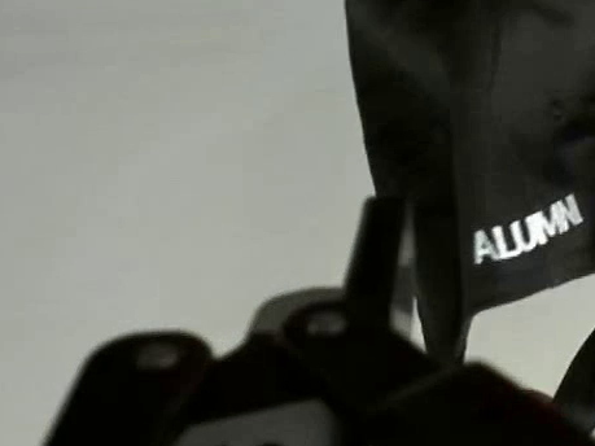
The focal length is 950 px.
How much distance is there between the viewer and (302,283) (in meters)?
0.76

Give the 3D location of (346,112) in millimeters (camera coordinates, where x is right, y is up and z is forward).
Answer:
(41, 92, 792)

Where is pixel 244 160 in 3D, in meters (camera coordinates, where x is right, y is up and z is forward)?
(-0.041, 0.052, 0.799)

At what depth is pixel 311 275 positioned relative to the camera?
76.1 cm

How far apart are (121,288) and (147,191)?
8.0 centimetres

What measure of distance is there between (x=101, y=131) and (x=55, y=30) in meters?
0.11

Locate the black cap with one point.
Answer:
(556, 106)

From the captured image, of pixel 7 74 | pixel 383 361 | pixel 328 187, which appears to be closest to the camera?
pixel 383 361

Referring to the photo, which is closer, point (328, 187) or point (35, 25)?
point (328, 187)

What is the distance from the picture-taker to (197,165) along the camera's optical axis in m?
0.81

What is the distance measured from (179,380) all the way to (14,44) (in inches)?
32.01

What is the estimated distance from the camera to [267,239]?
776 millimetres

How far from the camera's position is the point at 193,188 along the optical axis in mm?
801

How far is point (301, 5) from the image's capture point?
82.9 centimetres

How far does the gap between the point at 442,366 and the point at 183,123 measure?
72.9 cm

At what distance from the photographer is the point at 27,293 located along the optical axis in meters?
0.81

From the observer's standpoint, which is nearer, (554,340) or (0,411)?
(554,340)

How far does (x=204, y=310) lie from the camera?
2.528 feet
